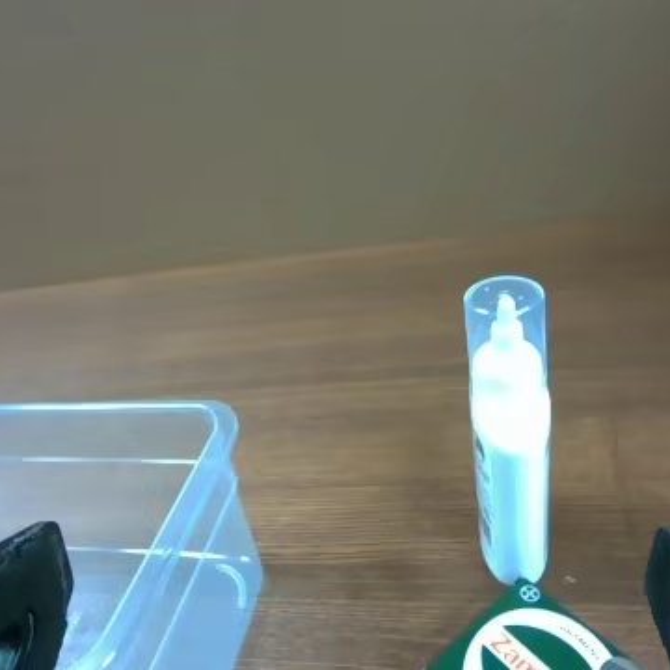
If the robot was trying to centre the bottle seen at [505, 298], did its aim overshoot to the left?
Answer: yes
One statement says the bottle seen at [505, 298] is right of the image centre; another says it is left. Which should be rejected, the second or the first?
Answer: the second
